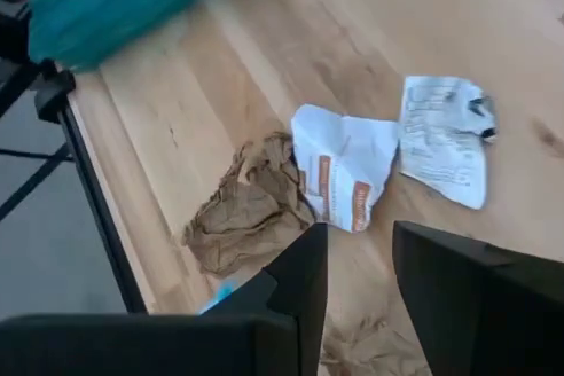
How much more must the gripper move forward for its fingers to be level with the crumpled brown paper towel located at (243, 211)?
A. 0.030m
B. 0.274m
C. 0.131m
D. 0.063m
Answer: C.
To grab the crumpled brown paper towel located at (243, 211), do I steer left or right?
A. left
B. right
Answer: A.
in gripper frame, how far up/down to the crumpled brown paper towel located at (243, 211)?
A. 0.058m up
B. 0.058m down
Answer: B.
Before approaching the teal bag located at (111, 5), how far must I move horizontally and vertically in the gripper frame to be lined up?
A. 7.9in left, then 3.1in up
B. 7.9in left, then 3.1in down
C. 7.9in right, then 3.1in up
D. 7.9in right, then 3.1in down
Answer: A.
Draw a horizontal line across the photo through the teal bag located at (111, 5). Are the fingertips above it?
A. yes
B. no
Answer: B.
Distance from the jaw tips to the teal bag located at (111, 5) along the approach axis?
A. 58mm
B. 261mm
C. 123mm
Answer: B.
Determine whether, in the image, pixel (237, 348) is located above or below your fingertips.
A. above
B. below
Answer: B.
